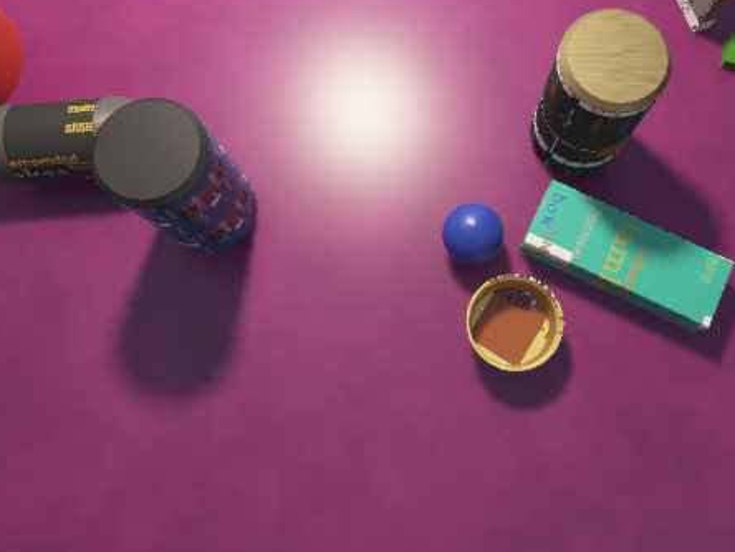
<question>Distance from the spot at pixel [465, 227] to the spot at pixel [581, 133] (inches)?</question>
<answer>approx. 3.7 inches</answer>
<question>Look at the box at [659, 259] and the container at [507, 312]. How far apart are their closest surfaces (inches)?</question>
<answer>approx. 0.8 inches</answer>
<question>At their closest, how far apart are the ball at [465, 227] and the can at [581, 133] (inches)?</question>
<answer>approx. 2.2 inches</answer>
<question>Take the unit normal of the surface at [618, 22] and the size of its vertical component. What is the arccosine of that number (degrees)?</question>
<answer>approx. 0 deg</answer>
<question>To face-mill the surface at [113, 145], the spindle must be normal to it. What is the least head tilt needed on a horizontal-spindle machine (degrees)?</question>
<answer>approx. 90 deg</answer>
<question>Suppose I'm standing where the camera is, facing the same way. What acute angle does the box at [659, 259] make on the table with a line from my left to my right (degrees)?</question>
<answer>approx. 27 deg</answer>
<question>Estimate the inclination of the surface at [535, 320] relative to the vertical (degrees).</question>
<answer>approx. 90 deg</answer>
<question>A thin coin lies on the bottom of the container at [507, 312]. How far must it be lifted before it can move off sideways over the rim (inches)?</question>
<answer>approx. 1.0 inches</answer>
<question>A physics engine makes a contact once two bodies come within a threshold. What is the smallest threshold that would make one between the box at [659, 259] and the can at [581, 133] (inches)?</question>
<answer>approx. 0.6 inches</answer>
